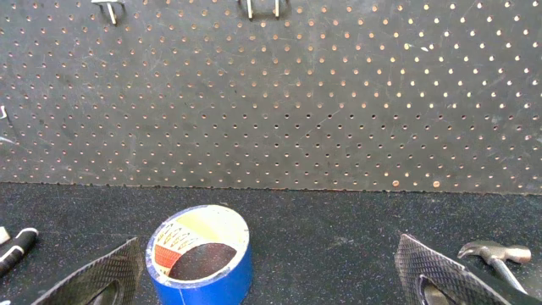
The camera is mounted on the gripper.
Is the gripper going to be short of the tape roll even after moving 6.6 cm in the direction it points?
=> Yes.
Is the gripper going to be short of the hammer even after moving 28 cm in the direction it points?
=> No.
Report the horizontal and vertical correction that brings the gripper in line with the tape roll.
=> Left by 7.7 cm; down by 15.6 cm.
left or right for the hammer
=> Right.
